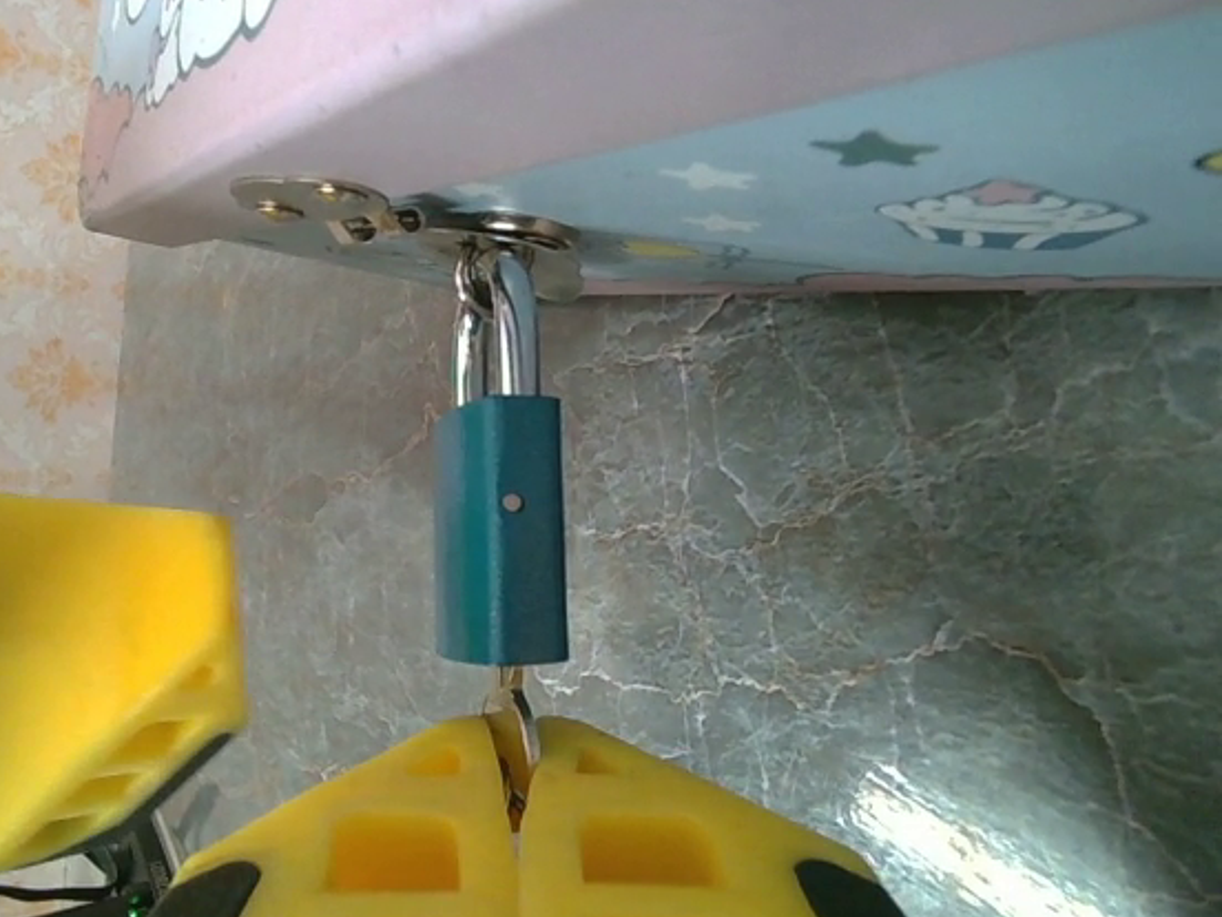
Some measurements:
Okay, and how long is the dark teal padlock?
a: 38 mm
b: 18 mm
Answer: a
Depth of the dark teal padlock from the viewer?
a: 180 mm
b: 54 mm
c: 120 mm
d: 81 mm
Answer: d
